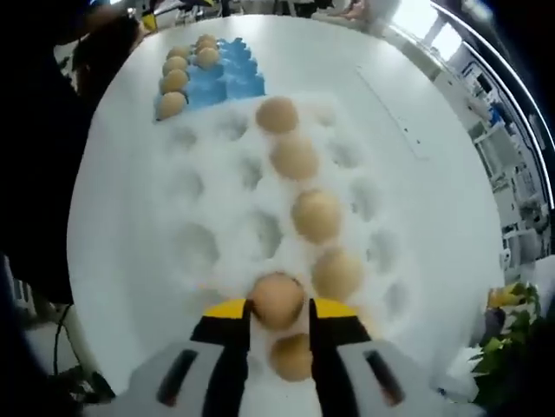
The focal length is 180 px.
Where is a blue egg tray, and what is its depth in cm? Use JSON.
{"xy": [234, 78], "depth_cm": 18.1}
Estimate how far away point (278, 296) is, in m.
0.10
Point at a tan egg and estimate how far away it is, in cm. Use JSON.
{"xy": [316, 210], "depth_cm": 13.2}
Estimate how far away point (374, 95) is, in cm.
25.9
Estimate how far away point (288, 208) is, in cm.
14.1
